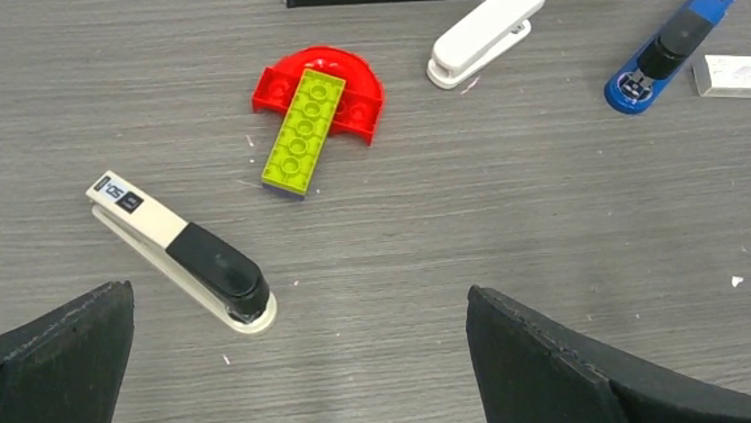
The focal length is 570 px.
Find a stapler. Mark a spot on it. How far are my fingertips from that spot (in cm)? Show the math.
Where the fingertips would meet: at (298, 295), depth: about 14.9 cm
Stapler: at (191, 256), depth: about 34.0 cm
Forward = object depth - fingertip depth = 34.0 - 14.9 = 19.1 cm
Right of the fingertips: about -6.7 cm
Down from the fingertips: about -0.1 cm
Distance = sqrt(forward^2 + right^2 + down^2) = sqrt(19.1^2 + (-6.7)^2 + (-0.1)^2) = 20.2 cm
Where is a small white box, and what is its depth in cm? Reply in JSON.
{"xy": [730, 76], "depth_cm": 44.8}
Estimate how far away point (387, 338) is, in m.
0.378
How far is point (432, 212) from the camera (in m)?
0.414
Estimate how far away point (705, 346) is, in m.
0.381
